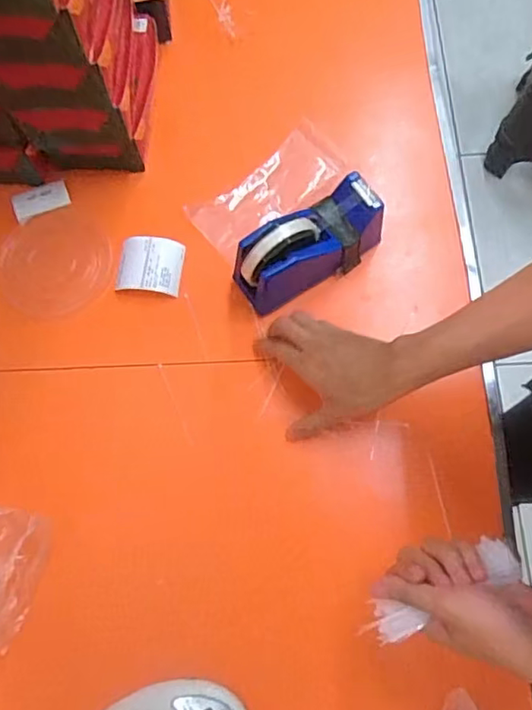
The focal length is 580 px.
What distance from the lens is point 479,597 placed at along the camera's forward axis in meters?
0.405

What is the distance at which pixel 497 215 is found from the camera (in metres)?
1.516

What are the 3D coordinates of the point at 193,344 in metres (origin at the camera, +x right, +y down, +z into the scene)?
(-0.077, -0.011, 0.618)

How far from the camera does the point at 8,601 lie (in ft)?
1.752

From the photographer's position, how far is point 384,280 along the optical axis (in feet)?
2.066

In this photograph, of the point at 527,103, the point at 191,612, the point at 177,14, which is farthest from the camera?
the point at 527,103

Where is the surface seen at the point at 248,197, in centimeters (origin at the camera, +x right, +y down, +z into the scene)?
(-2.0, -18.1, 66.3)

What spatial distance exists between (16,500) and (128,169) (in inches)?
14.98

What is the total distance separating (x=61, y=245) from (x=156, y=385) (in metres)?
0.200

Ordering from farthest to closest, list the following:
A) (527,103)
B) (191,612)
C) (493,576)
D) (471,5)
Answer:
(471,5) > (527,103) > (191,612) > (493,576)

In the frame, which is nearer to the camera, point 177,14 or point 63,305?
point 63,305

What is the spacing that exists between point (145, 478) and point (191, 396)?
94mm

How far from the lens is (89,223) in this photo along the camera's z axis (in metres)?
0.677

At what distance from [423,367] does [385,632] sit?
0.201 m

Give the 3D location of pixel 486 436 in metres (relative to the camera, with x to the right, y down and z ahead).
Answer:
(0.217, 0.080, 0.573)

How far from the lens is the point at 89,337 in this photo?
0.626 metres

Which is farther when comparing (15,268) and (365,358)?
(15,268)

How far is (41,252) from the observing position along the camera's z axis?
0.650 meters

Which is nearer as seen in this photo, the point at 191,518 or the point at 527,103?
the point at 191,518

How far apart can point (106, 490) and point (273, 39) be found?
0.596m

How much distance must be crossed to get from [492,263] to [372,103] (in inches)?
31.96

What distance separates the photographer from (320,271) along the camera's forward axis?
0.610 metres

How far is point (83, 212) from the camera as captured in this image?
675mm
